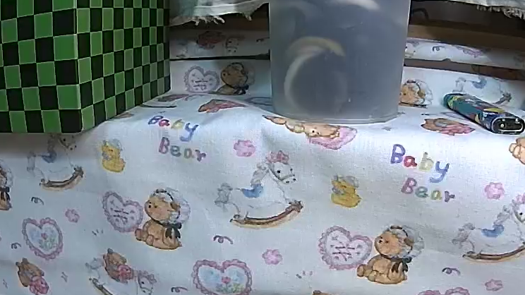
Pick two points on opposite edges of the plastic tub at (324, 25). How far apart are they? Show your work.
Real size ≈ 7.6 cm
Edges: (269, 25), (407, 25)
Size in pixels = 407 − 269 = 138 px
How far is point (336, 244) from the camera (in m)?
0.236
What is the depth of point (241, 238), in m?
0.239
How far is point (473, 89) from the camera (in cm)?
30.3
